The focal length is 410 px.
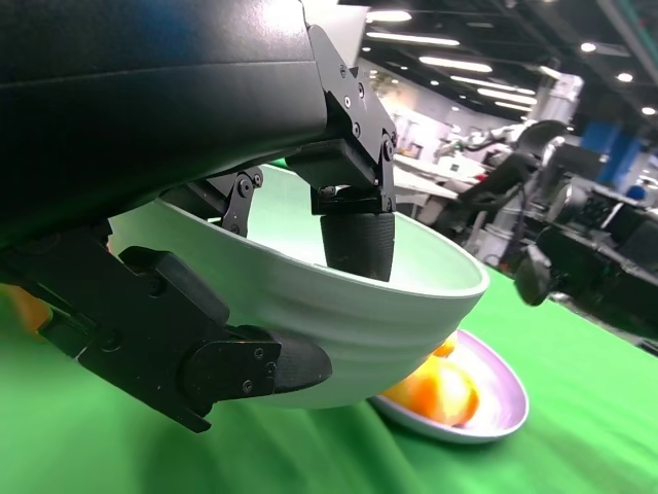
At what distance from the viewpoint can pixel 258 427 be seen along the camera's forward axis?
279mm

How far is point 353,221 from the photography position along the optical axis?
13.4cm

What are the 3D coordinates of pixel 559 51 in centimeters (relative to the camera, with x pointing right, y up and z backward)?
(304.6, 266.5, -543.0)

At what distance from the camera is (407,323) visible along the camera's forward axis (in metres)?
0.119

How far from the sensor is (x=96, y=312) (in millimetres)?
62

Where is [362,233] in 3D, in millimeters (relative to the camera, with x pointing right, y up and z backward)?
(9, 5, -134)

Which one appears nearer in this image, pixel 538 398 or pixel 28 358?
pixel 28 358

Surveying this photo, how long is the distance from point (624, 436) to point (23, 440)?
1.686 feet

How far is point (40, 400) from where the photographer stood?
0.244 metres

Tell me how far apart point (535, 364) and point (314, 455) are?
34.6 cm

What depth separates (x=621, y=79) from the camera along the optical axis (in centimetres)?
554.1

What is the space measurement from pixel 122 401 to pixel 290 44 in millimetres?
272

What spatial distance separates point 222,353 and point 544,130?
2262mm

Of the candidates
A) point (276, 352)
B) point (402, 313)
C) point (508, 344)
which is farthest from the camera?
point (508, 344)

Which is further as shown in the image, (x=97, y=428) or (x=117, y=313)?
(x=97, y=428)

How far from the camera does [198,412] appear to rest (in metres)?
0.077

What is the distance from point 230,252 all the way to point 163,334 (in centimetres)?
3.4

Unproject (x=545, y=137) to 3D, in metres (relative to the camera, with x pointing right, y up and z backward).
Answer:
(1.049, 0.554, -2.009)

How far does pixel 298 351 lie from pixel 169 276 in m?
0.039

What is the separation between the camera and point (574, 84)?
2.527 meters

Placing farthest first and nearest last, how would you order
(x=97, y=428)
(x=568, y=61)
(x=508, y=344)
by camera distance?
1. (x=568, y=61)
2. (x=508, y=344)
3. (x=97, y=428)

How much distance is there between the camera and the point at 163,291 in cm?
7.0
